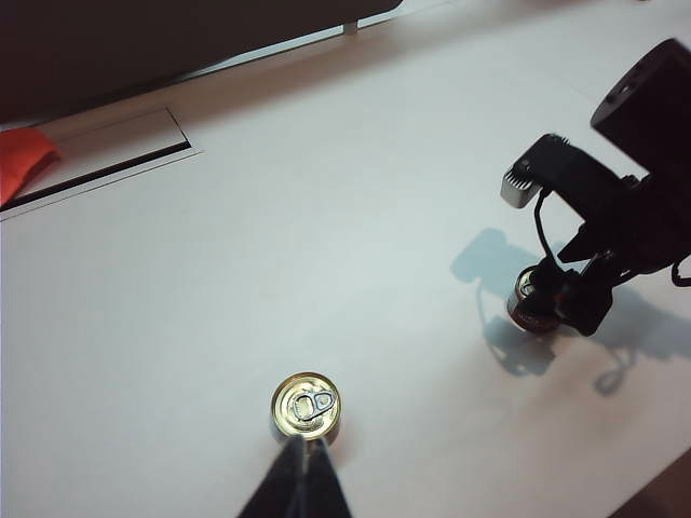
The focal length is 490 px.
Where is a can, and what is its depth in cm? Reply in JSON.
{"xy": [306, 401], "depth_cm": 34.9}
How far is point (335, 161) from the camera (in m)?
0.61
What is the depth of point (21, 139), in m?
0.59
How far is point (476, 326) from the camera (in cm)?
47.2
